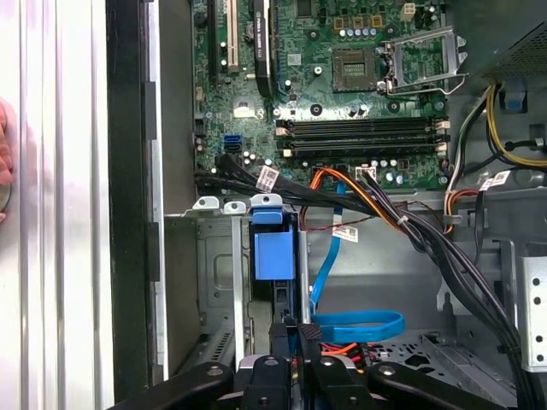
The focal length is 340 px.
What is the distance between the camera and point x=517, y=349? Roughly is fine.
20 cm
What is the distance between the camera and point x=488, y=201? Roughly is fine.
26 cm
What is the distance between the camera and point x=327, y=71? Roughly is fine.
33 cm
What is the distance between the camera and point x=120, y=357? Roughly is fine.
18 cm
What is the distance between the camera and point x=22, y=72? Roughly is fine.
37 cm
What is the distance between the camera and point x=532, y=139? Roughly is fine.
33 cm
